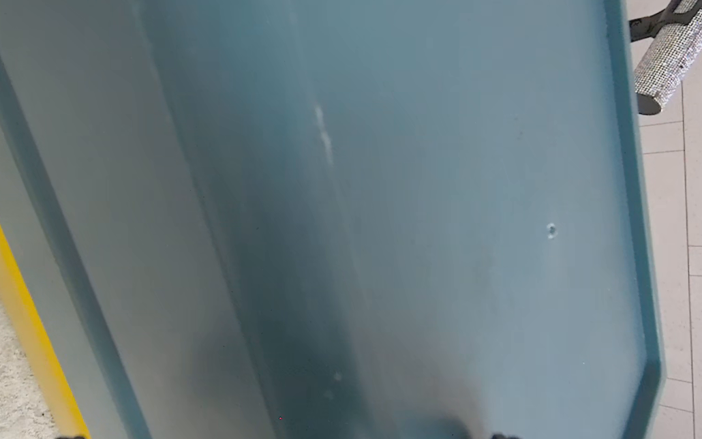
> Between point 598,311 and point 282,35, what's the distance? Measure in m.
~0.150 m.
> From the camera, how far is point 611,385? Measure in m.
~0.176 m.
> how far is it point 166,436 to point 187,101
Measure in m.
~0.085 m.
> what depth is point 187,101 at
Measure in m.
~0.058 m.
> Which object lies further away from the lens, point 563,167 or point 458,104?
Point 563,167.
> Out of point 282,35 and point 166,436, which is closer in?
Point 282,35.
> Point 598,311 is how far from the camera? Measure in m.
~0.167 m.
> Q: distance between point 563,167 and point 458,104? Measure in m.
~0.061 m.
